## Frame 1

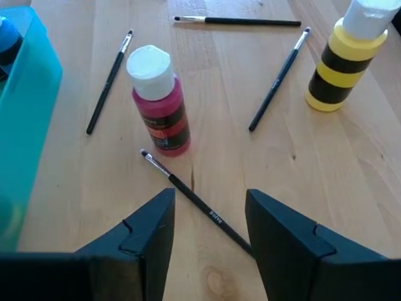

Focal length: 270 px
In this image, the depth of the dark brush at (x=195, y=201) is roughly 0.22 meters.
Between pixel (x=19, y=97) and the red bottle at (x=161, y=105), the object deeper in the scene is pixel (x=19, y=97).
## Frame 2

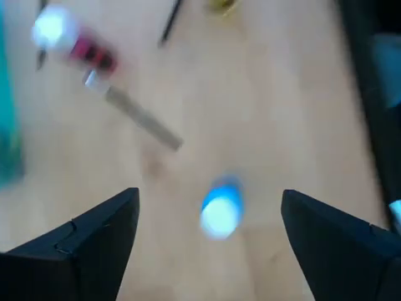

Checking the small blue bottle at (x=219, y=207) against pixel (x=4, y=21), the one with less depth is the small blue bottle at (x=219, y=207).
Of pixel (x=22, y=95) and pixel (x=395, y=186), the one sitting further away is pixel (x=22, y=95).
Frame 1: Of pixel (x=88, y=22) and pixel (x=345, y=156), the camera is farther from pixel (x=88, y=22).
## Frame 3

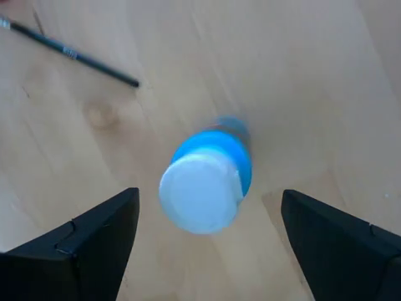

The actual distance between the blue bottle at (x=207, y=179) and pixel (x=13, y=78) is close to 0.20 meters.
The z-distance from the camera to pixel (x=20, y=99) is 0.20 meters.
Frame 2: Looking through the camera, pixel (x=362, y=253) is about 0.07 meters away.
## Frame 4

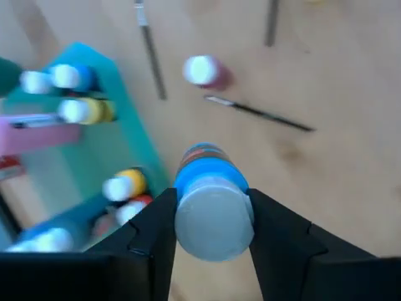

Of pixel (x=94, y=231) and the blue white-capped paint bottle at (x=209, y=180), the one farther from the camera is pixel (x=94, y=231).
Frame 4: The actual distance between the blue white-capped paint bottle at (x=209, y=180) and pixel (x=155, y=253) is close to 0.04 meters.
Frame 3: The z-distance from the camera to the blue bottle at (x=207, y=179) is 0.09 meters.
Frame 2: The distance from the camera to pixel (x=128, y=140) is 0.31 meters.
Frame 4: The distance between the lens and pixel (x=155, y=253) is 0.06 meters.
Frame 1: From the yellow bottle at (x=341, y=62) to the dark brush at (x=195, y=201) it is 0.15 meters.
